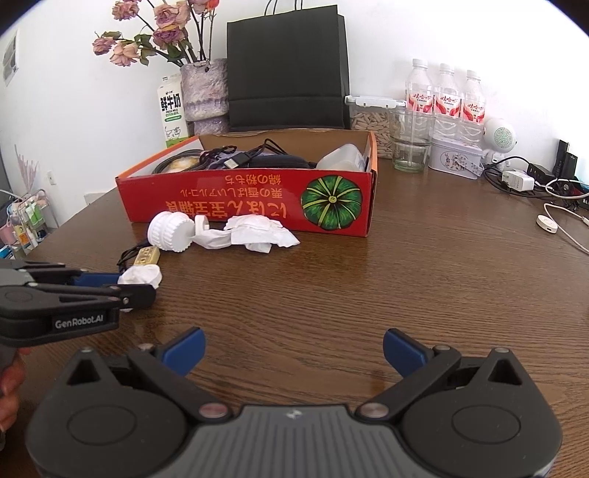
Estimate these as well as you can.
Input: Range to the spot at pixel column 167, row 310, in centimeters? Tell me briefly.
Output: Roughly 20.6 cm.
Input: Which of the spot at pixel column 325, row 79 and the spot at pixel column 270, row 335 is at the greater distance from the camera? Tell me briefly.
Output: I think the spot at pixel column 325, row 79.
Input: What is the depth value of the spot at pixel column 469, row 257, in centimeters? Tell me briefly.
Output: Somewhere near 23.9 cm.
